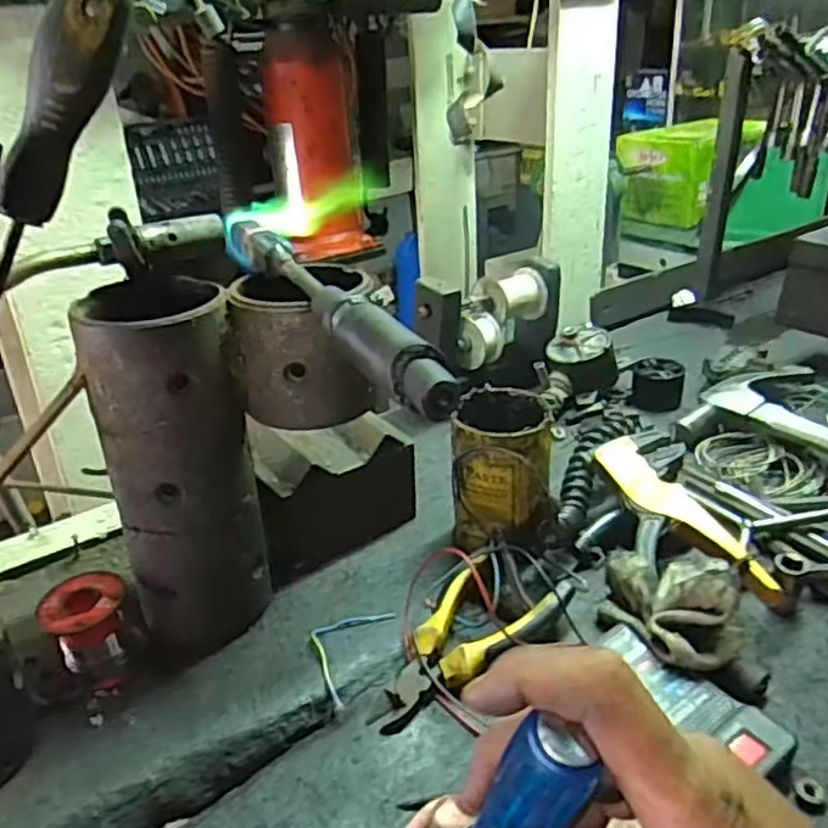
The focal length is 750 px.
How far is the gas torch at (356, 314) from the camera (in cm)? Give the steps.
Edges: (224, 229), (455, 406)
Real size across the view ≈ 15.9 cm
Size in the image = √((455 − 224)² + (406 − 229)²) = 291 px
Distance = focal length × real size ÷ size in the image = 750 × 15.9 ÷ 291 = 41.0 cm
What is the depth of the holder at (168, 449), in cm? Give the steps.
Edges: (139, 280), (213, 653)
Real size across the view ≈ 24.7 cm
Size in the image = √((213 − 139)² + (653 − 280)²) = 380 px
Distance = focal length × real size ÷ size in the image = 750 × 24.7 ÷ 380 = 48.8 cm
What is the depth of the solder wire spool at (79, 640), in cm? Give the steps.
Edges: (95, 571), (95, 698)
Real size across the view ≈ 8.1 cm
Size in the image = 698 − 571 = 127 px
Distance = focal length × real size ÷ size in the image = 750 × 8.1 ÷ 127 = 47.8 cm
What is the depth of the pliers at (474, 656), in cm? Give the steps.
Edges: (379, 732), (573, 585)
Real size across the view ≈ 15.9 cm
Size in the image = √((573 − 379)² + (732 − 585)²) = 243 px
Distance = focal length × real size ÷ size in the image = 750 × 15.9 ÷ 243 = 49.1 cm
